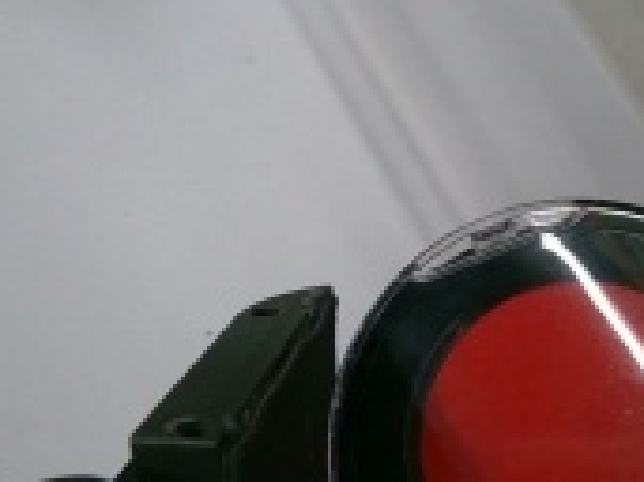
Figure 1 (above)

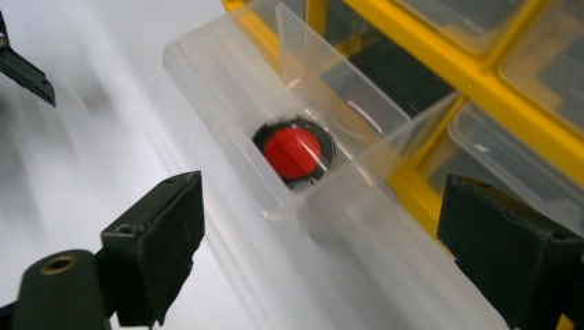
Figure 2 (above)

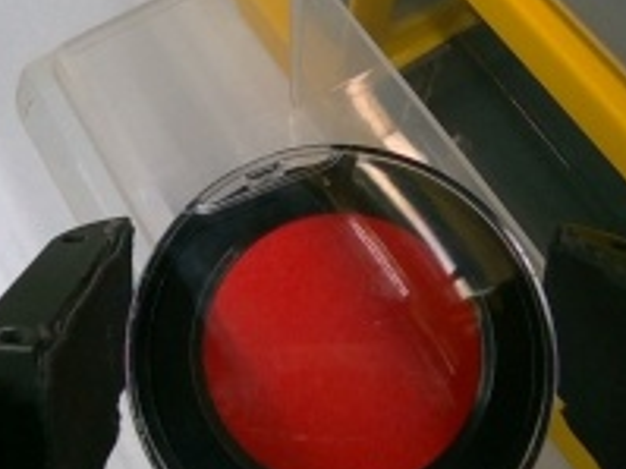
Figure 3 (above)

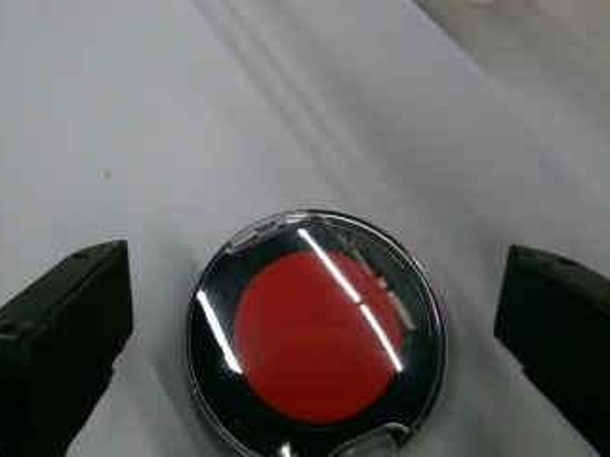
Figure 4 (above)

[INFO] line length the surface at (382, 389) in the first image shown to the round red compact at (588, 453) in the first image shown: 2.2 cm.
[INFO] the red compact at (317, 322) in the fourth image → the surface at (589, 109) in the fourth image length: 10.7 cm.
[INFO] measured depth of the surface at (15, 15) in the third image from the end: 33.0 cm.
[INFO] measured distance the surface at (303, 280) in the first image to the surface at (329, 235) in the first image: 1.3 cm.
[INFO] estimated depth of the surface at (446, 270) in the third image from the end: 20.3 cm.
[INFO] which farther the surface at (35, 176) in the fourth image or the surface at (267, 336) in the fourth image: The surface at (35, 176) in the fourth image.
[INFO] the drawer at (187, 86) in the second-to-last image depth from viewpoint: 25.9 cm.
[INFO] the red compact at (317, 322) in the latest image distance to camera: 10.0 cm.
